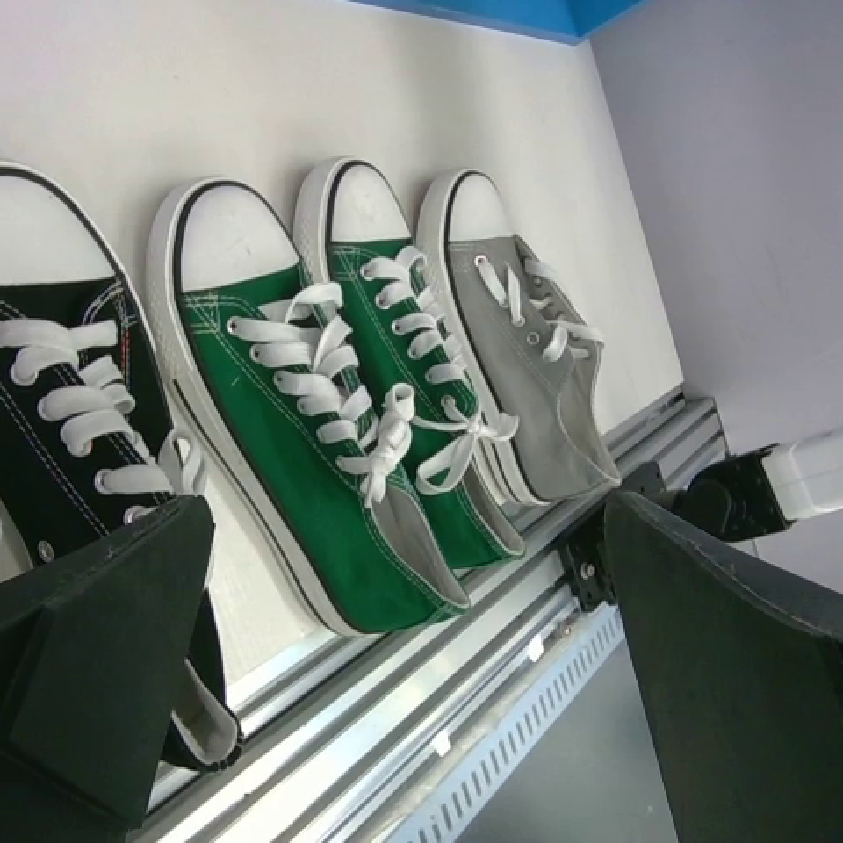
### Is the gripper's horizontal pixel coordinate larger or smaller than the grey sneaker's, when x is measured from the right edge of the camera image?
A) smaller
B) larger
B

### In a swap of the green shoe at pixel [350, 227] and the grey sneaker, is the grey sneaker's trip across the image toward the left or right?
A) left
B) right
A

